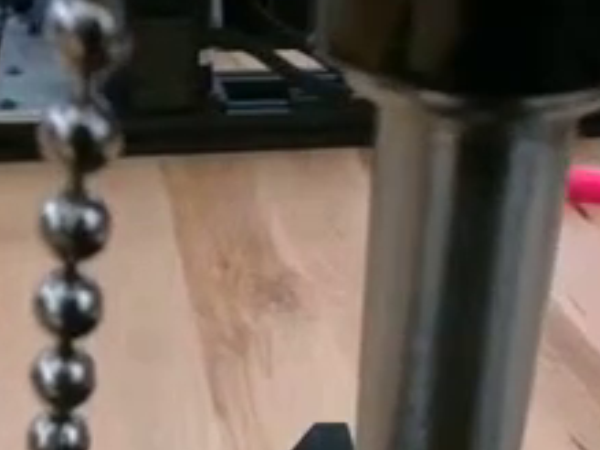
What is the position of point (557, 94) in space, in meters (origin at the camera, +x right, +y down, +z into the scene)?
(0.015, -0.007, 0.051)

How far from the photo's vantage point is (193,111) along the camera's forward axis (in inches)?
18.58

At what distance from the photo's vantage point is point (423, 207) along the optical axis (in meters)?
0.055

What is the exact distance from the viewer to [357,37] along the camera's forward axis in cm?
5.3

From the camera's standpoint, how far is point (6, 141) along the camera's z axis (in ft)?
1.509

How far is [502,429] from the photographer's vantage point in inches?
2.32

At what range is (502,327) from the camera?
57 mm

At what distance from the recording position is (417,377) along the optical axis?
0.058 metres

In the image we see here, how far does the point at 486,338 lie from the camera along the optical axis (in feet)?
0.186

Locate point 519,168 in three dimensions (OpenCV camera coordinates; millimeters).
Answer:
(13, -3, 53)
